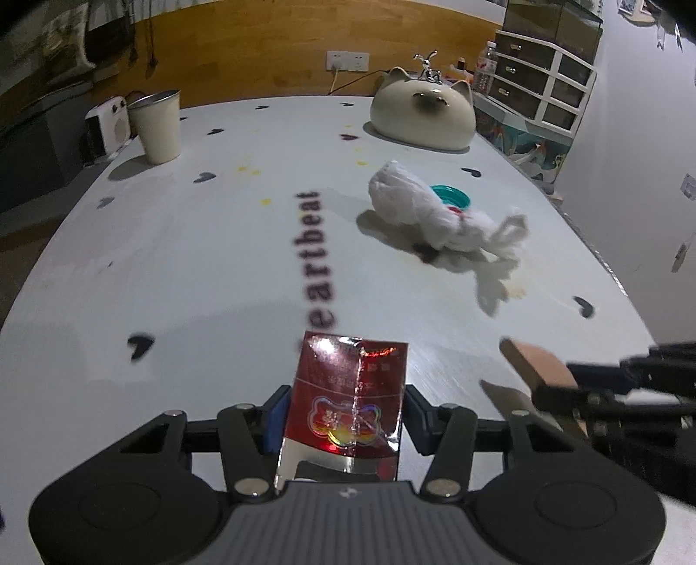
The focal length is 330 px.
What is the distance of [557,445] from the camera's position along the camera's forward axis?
72 mm

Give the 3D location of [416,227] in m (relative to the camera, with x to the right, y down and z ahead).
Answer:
(0.064, -0.082, 0.284)

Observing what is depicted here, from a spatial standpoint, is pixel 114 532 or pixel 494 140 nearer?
pixel 114 532

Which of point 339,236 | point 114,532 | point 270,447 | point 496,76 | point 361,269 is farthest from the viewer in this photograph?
point 496,76

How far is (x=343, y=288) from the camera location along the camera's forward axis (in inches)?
9.99

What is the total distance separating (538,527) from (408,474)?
5.33 inches

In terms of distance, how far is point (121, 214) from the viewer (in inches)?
12.30

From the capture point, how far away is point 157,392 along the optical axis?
0.186 metres

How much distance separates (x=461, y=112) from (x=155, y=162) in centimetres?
47.8

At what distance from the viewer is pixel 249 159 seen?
0.396 meters

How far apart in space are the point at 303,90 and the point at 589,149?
110.6cm

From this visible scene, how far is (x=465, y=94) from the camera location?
0.403 metres

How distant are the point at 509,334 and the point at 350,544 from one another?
0.231 metres

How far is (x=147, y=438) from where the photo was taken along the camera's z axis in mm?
76

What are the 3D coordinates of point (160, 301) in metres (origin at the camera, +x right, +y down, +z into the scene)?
(-0.153, -0.012, 0.234)

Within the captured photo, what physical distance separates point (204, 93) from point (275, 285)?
1.279m

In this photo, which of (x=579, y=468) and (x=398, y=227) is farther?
(x=398, y=227)

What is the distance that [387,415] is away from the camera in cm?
12.4

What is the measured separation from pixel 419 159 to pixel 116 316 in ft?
1.409

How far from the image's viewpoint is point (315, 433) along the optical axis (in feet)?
0.392

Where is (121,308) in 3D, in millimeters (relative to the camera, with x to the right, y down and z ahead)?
(-191, -7, 226)

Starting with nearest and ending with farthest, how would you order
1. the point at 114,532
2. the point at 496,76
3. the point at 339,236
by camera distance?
1. the point at 114,532
2. the point at 339,236
3. the point at 496,76
